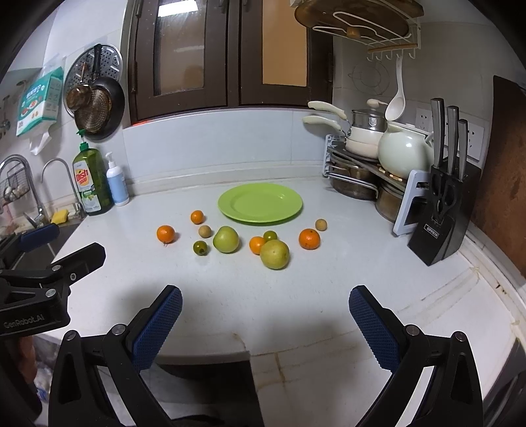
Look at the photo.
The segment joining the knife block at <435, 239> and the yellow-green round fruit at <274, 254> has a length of 13 inches.
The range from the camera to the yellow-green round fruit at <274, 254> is 13 inches.
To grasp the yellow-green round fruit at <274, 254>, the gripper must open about 2 inches.
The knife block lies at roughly 12 inches from the camera.
